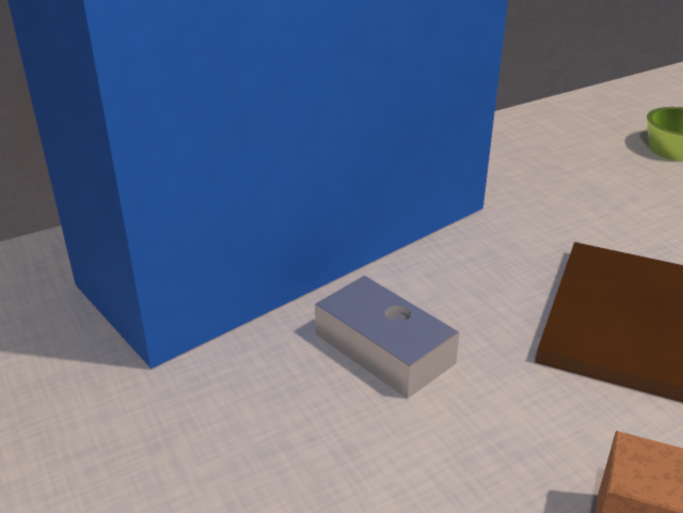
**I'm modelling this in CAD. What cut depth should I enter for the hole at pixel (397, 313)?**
about 4 mm

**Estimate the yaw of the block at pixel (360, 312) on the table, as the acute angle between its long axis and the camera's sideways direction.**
about 46 deg

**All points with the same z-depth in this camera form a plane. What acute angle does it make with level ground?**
about 55 deg

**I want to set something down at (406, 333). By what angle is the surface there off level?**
about 0 deg

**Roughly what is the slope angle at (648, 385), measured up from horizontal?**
about 89 deg

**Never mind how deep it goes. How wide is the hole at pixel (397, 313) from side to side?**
about 13 mm

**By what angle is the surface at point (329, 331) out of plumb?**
about 0 deg

